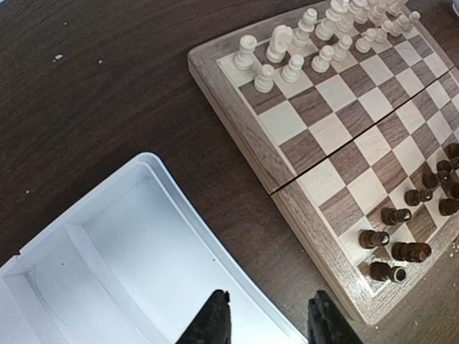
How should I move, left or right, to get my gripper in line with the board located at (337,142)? Right.
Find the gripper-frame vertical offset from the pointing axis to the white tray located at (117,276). Down: 8.1 cm.
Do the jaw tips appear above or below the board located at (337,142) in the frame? Below.
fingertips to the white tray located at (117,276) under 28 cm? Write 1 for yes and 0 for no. 1
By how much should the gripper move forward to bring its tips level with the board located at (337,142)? About 15.6 cm.
